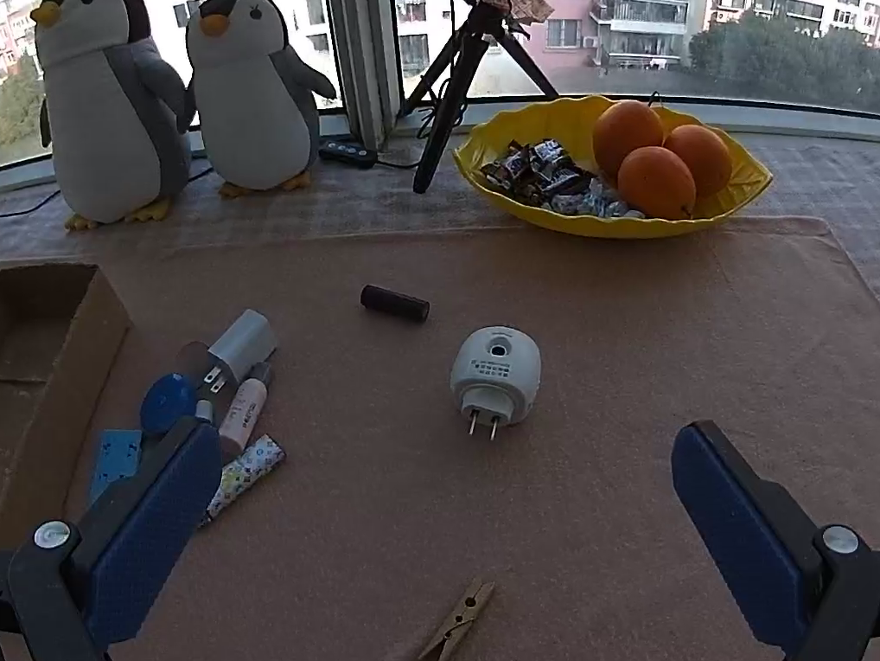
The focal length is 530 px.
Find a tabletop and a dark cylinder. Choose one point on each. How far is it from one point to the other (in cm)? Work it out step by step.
Tabletop: pixel (617, 324), depth ≈ 38.5 cm
Dark cylinder: pixel (395, 303), depth ≈ 39.8 cm
Offset in the image plane ≈ 16.8 cm
Depth offset = 39.8 − 38.5 = 1.3 cm
Distance = √(offset in the image plane² + depth offset²) = √(16.8² + 1.3²) = 16.9 cm
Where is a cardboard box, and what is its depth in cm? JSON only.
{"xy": [3, 402], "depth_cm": 33.9}
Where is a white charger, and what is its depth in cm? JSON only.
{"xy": [241, 343], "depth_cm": 35.1}
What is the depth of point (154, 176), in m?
0.511
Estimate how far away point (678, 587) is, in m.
0.238
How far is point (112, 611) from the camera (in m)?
0.058
